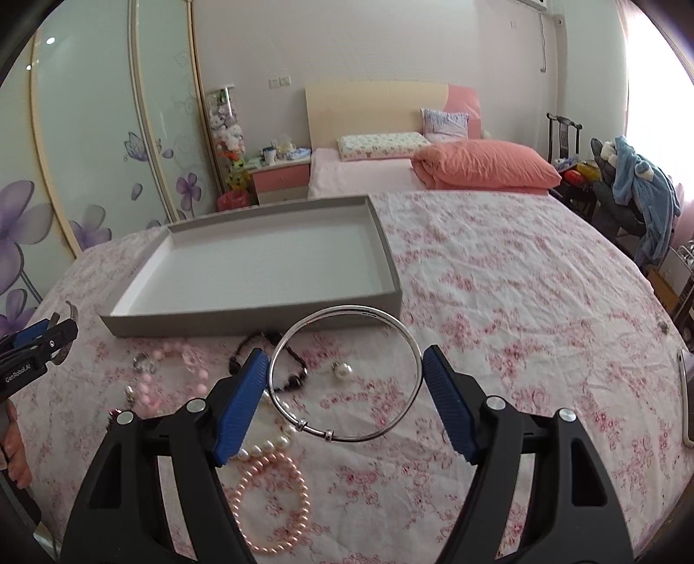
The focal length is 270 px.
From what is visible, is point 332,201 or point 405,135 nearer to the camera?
point 332,201

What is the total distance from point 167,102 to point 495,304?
2057 millimetres

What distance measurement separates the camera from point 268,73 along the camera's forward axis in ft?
5.241

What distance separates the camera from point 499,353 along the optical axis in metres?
0.185

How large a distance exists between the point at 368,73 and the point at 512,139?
1545mm

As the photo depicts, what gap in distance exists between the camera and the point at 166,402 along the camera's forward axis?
0.168m

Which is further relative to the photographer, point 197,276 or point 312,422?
point 197,276

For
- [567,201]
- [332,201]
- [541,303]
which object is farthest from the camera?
[567,201]

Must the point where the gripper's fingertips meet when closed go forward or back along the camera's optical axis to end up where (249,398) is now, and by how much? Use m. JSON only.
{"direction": "back", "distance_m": 0.044}

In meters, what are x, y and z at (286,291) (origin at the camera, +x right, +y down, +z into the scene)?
(-0.060, 0.010, 0.262)

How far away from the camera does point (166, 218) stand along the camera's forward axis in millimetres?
1368

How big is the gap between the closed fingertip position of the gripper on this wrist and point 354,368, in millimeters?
69

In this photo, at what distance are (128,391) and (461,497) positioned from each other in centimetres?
27.1

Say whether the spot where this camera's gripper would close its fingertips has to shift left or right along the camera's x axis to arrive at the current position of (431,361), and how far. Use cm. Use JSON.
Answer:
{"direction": "right", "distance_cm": 3.5}

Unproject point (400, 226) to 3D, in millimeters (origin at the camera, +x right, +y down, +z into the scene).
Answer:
(72, -74, 350)

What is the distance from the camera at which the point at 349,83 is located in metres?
1.678

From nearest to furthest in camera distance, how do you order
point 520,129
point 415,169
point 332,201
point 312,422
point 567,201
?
point 312,422
point 332,201
point 415,169
point 567,201
point 520,129

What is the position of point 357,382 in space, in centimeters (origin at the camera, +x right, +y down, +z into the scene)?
(0.8, 7.2, 18.2)

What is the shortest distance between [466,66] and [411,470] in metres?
2.666

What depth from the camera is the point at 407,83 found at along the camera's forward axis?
168.0cm

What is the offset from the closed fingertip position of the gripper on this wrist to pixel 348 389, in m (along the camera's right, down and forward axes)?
(0.001, 0.039, 0.049)

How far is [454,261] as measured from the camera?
282 mm

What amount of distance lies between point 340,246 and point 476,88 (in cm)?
248.0

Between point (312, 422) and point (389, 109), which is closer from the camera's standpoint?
point (312, 422)

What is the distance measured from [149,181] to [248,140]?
103.2 centimetres

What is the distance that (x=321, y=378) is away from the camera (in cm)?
18.7

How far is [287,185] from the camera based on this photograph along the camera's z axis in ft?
6.217
